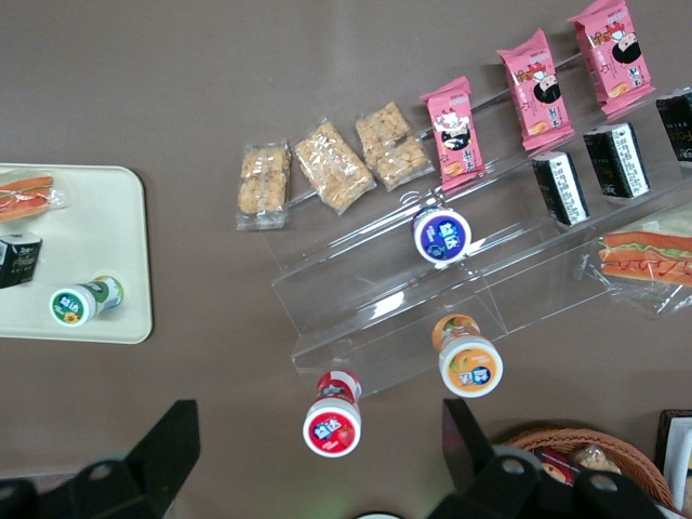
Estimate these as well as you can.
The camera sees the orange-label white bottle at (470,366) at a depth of 377 millimeters.
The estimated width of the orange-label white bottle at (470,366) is 51 millimeters.
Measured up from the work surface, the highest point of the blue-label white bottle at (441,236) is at 172 millimeters.
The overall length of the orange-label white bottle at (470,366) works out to 88 millimeters.
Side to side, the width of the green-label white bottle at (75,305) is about 49 millimeters.
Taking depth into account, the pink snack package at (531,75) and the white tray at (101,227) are 612 millimeters apart.
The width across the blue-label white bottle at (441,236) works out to 55 millimeters.
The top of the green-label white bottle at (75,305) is 91 millimeters above the work surface.
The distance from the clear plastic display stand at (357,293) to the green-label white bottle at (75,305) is 376 millimeters.
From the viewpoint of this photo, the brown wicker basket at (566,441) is 597 millimeters away.
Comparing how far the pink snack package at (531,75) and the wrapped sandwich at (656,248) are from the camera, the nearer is the wrapped sandwich.
